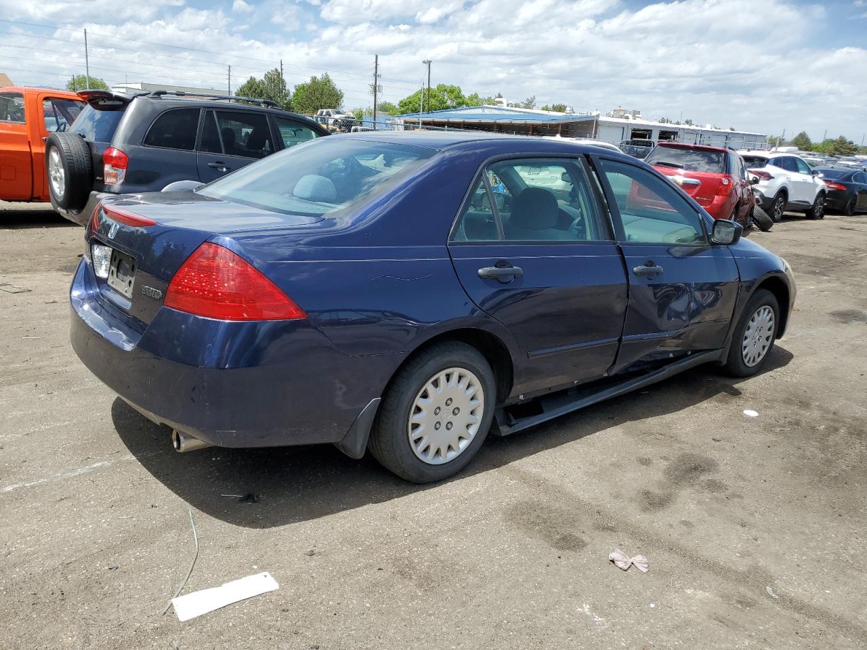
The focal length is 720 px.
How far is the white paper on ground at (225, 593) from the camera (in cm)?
261.9
